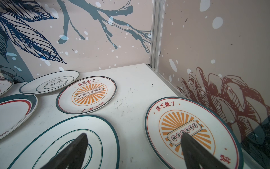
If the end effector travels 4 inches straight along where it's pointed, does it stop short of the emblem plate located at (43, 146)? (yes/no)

no

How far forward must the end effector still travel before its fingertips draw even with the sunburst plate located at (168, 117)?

The sunburst plate located at (168, 117): 4.6 inches.

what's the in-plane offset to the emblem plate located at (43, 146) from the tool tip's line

About 7.2 inches left and 4.1 inches down.

